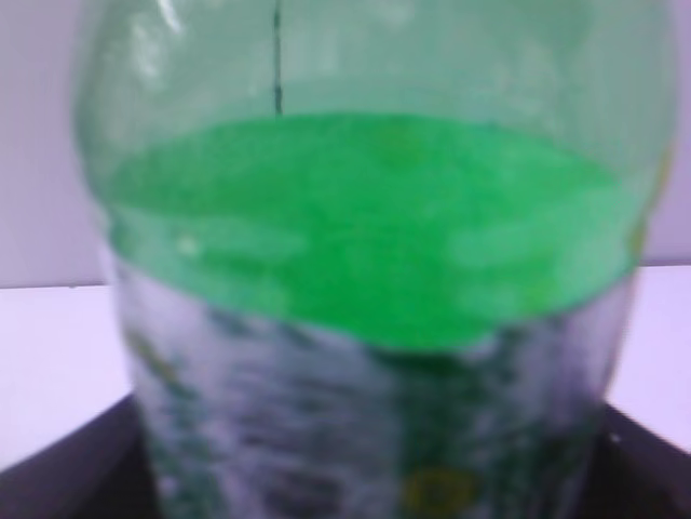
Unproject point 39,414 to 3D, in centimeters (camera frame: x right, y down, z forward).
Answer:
(-11.4, 6.3, 19.7)

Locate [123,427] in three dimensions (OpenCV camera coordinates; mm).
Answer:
(-36, 29, 85)

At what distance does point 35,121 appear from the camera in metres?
0.273

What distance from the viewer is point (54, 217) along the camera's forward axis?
0.957 feet

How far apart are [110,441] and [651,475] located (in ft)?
0.250

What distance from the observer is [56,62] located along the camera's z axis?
0.887ft

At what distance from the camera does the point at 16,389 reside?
20.5 centimetres

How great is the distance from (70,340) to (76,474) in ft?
0.608

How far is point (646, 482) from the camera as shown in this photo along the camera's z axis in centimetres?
6.9

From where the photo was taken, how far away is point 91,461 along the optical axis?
74 mm

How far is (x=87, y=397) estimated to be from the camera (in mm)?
208

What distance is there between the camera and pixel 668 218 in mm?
345

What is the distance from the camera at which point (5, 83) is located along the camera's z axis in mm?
264

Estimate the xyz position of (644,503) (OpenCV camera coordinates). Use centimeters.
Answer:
(3.7, 3.3, 6.8)
